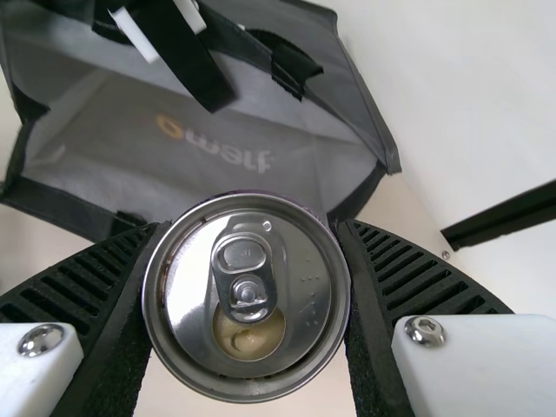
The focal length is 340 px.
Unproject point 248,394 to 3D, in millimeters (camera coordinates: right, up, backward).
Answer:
(-8, -48, -87)

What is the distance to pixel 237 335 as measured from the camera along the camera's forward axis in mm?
89

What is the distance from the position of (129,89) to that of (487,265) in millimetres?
535

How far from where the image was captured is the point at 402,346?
0.062m

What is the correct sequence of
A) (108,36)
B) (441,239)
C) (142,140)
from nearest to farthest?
(108,36) < (142,140) < (441,239)

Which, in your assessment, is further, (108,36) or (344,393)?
(344,393)

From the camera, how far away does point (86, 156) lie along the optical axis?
0.288 m

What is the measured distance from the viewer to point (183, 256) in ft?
0.301

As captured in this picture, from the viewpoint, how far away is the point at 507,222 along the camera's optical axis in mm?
440

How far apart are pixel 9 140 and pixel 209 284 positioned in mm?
485

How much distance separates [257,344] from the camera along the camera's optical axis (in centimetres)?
8.9

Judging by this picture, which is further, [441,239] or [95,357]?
[441,239]

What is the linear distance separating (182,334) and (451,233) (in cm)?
52.8

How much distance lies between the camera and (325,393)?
1.377ft

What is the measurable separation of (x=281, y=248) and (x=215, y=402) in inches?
14.56

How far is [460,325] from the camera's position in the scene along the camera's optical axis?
0.065 meters

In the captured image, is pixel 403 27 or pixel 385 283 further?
pixel 403 27

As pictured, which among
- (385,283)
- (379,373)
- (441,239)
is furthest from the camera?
(441,239)

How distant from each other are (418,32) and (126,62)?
375 millimetres

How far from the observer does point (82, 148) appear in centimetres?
28.6

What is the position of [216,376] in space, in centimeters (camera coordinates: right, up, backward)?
(-1.6, -4.4, -8.8)

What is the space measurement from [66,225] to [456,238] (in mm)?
511

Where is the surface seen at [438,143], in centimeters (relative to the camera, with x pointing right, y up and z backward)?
(22.5, 9.1, -47.9)
